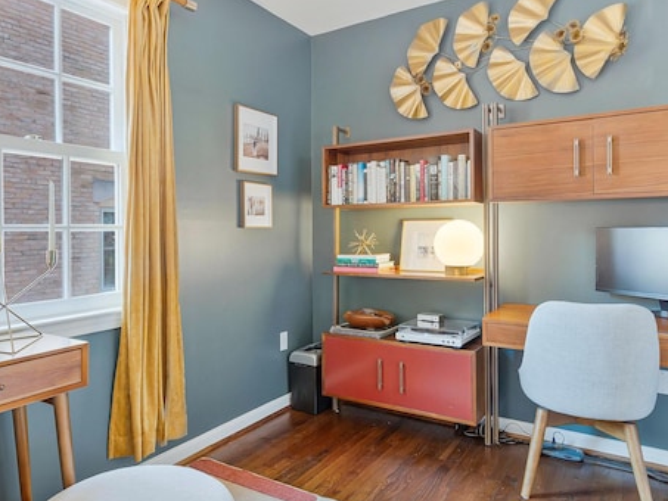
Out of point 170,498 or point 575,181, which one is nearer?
point 170,498

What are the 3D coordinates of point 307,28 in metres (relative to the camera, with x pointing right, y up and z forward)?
(-0.20, 1.58, 3.35)

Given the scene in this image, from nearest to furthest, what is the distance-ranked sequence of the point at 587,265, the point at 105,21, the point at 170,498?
1. the point at 170,498
2. the point at 105,21
3. the point at 587,265

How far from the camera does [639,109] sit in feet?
7.52

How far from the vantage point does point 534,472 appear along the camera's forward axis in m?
2.25

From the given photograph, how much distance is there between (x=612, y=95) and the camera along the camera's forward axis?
8.57ft

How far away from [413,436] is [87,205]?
7.12ft

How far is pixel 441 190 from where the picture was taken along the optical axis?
9.17ft

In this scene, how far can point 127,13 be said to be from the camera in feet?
6.88

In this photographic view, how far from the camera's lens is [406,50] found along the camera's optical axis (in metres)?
3.13

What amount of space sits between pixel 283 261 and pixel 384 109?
1.23 metres

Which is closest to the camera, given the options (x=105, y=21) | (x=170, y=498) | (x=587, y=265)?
(x=170, y=498)

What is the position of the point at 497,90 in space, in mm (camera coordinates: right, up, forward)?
(947, 938, 2858)

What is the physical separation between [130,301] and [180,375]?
1.58ft

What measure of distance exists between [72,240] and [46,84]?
0.67 metres

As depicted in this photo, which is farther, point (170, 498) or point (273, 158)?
point (273, 158)

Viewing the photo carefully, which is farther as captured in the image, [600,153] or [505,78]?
[505,78]

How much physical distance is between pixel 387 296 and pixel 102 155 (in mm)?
1982

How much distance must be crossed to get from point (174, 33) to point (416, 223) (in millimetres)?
1795

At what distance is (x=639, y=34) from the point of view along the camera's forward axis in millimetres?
2541

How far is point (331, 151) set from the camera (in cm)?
313

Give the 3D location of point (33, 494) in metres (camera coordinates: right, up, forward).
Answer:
(-1.19, -0.96, 1.81)

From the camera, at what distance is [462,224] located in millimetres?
2872
